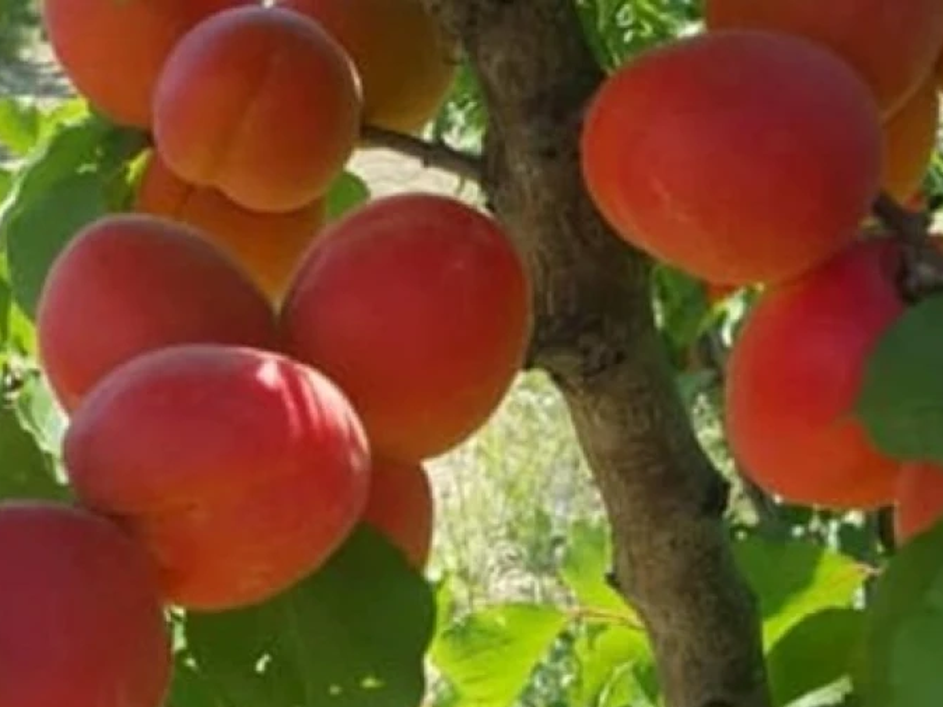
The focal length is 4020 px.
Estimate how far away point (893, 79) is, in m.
0.743
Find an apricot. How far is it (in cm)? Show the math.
Pixel: (223, 469)
Opposite edges: (73, 417), (363, 513)
Span in pixels = sqrt((363 - 73)^2 + (513 - 417)^2) = 305 px
True span ≈ 5.0 cm
Distance from the camera = focal length * true span / span in pixels = 4020 * 5.0 / 305 = 65.9 cm
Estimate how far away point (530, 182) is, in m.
0.796
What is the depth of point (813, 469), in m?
0.738
